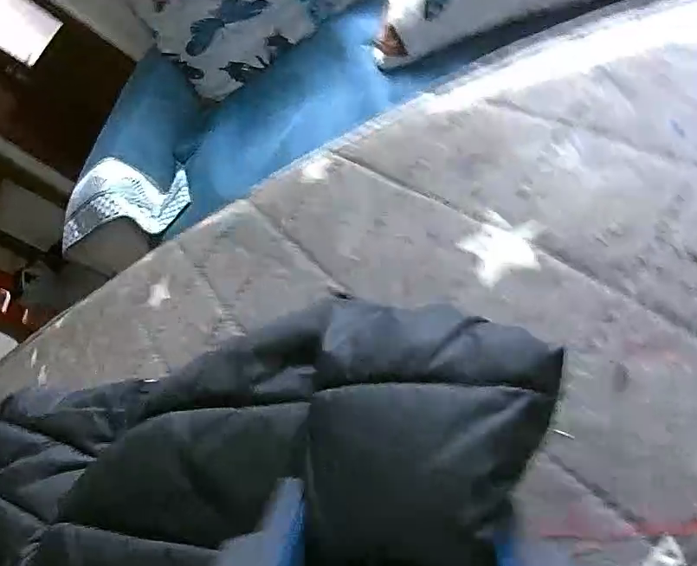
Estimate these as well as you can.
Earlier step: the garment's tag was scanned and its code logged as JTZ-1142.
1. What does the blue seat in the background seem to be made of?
Soft upholstery fabric
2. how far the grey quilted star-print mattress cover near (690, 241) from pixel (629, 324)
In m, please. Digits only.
0.032
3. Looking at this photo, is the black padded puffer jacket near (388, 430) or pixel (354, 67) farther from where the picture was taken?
pixel (354, 67)
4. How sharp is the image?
It is somewhat soft and blurry, especially around the gripper fingers at the bottom.
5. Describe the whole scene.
A dark, padded garment lies on a grey quilted surface printed with pale stars, with blue gripper fingers at the bottom edge. Behind it is a blue sofa with patterned cushions and a light cloth draped over one arm. The view is tilted, and the far left is dark and cluttered.
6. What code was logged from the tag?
The code logged from the tag was JTZ-1142.
